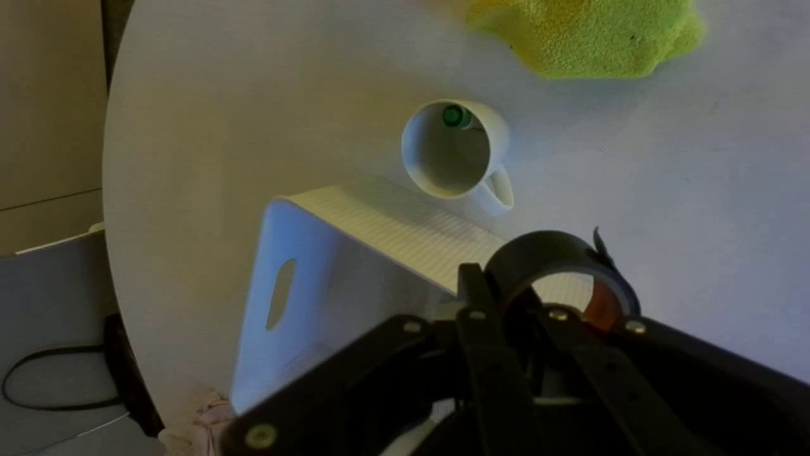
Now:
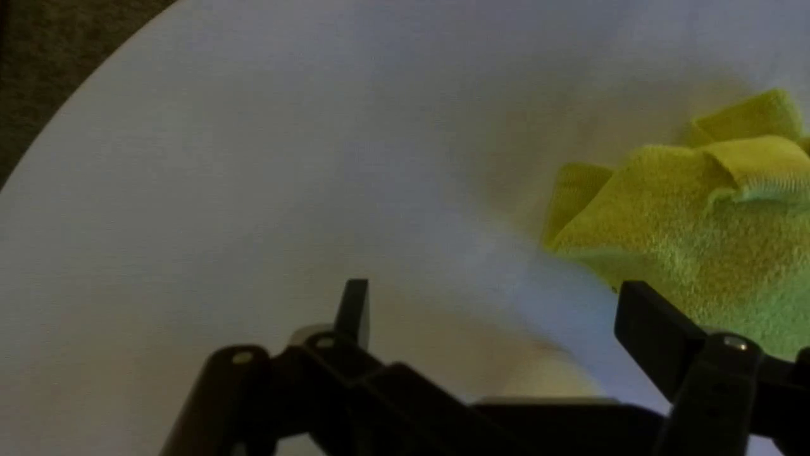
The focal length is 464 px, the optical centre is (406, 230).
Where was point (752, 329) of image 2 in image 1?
[585, 52]
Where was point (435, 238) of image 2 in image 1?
[400, 34]
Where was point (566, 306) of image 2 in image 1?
[491, 73]
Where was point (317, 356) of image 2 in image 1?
on the gripper
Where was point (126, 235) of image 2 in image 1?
[202, 68]
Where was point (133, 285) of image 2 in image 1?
[212, 105]
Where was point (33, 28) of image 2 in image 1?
out of view
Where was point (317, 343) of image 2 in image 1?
on the gripper
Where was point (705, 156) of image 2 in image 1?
out of view
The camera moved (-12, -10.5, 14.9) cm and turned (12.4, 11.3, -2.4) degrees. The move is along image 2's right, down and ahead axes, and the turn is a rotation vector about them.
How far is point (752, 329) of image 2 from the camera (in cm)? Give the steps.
Match in image 1: (585, 52)
Lens distortion: small
With the camera's turn undone = (585, 52) rotated by (-12.4, -11.3, 2.4) degrees = (484, 171)
Shift in x = 484 − 752 = -268 px
Pixels from centre = 484 − 406 = 78 px
Depth = (focal length × move right − pixels from centre × move ahead) ÷ shift = (464 × (-12) − 78 × 14.9) ÷ (-268) = (-5568 − 1162.2) ÷ (-268) = -6730.2 ÷ (-268) = 25.1 cm
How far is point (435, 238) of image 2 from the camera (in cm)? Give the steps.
Match in image 1: (400, 34)
Lens distortion: small
With the camera's turn undone = (400, 34) rotated by (-12.4, -11.3, 2.4) degrees = (316, 140)
Shift in x = 316 − 435 = -119 px
Pixels from centre = 316 − 406 = -90 px
Depth = (focal length × move right − pixels from centre × move ahead) ÷ shift = (464 × (-12) − (-90) × 14.9) ÷ (-119) = (-5568 − (-1341)) ÷ (-119) = -4227 ÷ (-119) = 35.5 cm
